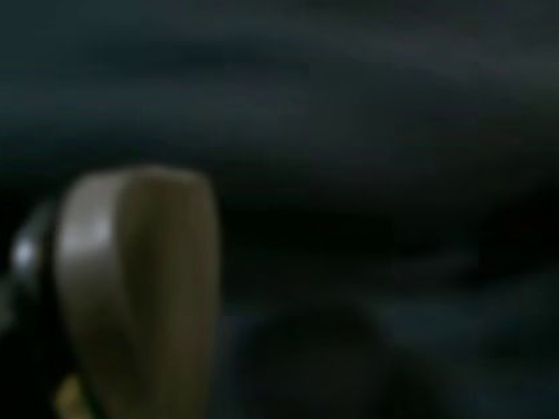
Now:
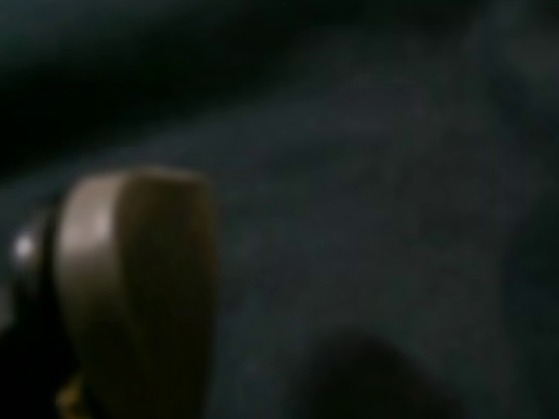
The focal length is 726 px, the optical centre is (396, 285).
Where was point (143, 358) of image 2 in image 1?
on the gripper
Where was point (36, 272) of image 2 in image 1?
on the gripper
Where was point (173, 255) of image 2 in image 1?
on the gripper
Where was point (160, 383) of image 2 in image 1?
on the gripper
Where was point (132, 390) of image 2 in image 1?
on the gripper
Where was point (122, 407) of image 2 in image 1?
on the gripper
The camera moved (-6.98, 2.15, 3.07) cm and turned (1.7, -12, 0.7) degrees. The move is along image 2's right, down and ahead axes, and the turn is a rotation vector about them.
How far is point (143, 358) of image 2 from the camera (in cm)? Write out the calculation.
Match in image 1: it moves with the camera, so can't triangulate
Depth ≈ 8.1 cm
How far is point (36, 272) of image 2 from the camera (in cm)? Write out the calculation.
Match in image 1: it moves with the camera, so can't triangulate
Depth ≈ 7.5 cm
